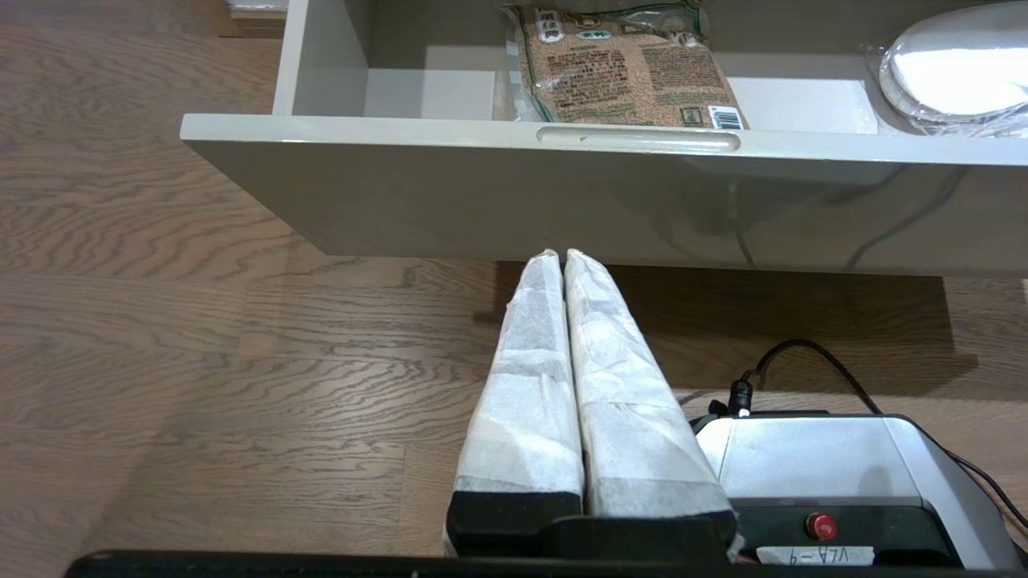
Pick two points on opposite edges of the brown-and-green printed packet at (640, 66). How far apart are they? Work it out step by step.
True size ≈ 18.7 cm
Endpoints: (521, 70), (717, 64)
Size in the image = √((717 - 521)² + (70 - 64)²) = 196 px
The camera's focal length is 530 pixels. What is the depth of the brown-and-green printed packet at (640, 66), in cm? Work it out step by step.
Distance from the camera = focal length × true size / size in the image = 530 × 18.7 / 196 = 50.6 cm
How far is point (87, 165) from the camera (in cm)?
100.3
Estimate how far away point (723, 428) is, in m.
0.629
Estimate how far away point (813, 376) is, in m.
0.896
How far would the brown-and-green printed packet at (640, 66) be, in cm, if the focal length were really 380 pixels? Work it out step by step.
Distance from the camera = focal length × true size / size in the image = 380 × 18.7 / 196 = 36.3 cm
